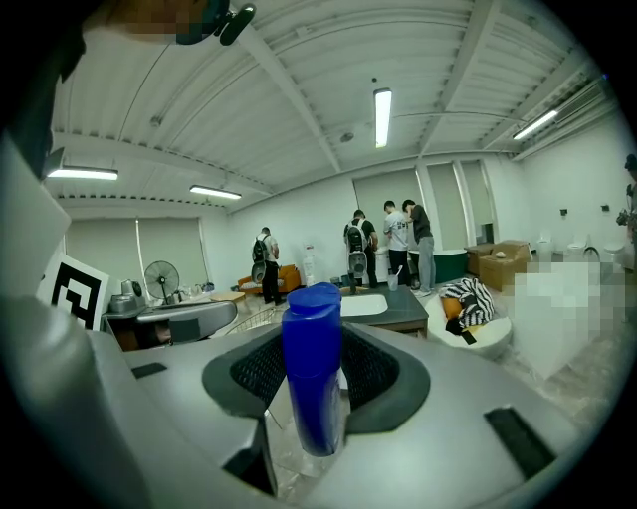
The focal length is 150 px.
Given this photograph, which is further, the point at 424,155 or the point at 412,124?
the point at 424,155

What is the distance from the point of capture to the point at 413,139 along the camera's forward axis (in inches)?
89.62

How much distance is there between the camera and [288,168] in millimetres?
2966

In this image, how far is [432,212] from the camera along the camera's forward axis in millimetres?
2757

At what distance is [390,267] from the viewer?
2766mm

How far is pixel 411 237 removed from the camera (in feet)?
9.868

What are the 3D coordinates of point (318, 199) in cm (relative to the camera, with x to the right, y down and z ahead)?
(0.5, -130.0, 358.2)

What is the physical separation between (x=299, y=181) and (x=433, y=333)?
12.499 ft

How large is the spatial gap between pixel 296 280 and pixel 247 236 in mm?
2130

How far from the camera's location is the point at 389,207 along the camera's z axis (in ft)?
7.817

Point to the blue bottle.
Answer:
(315, 378)

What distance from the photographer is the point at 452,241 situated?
271.1cm

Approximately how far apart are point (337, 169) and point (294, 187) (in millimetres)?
1200

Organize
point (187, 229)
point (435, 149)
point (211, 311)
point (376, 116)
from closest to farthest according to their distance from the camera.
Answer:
point (211, 311) < point (376, 116) < point (435, 149) < point (187, 229)

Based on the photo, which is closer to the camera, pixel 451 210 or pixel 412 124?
pixel 412 124

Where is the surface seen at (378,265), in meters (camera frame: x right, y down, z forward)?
(1.175, 0.276, 2.821)

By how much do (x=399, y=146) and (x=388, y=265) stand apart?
8.280 feet

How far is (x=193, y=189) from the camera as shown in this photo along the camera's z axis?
2021 millimetres
